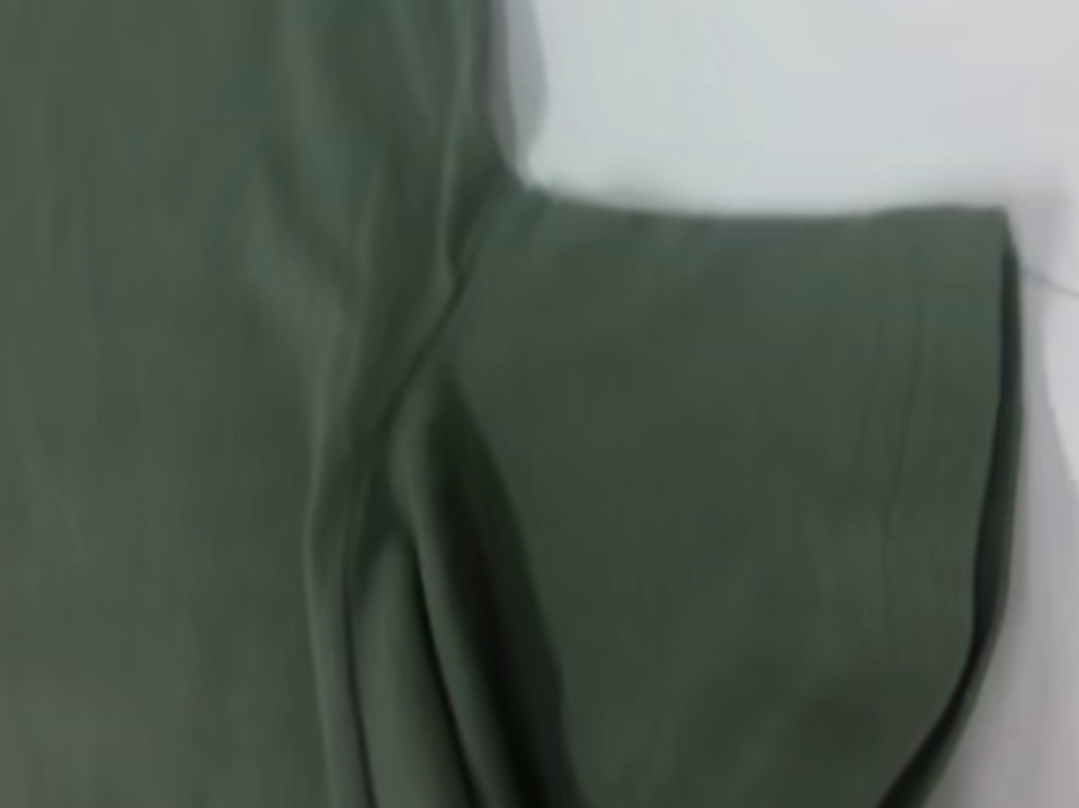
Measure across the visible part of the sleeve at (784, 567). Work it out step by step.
Actual span ≈ 10.5 cm
Edges: (394, 552), (1003, 576)
Span in pixels = √((1003 - 394)² + (576 - 552)²) = 609 px
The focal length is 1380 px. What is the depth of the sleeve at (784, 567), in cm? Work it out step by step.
Depth = focal length · actual span / span in pixels = 1380 · 10.5 / 609 = 23.8 cm
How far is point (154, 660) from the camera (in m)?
0.30
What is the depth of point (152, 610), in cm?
30.2
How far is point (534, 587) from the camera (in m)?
0.25
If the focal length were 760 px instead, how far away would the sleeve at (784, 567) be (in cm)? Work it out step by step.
Depth = focal length · actual span / span in pixels = 760 · 10.5 / 609 = 13.1 cm
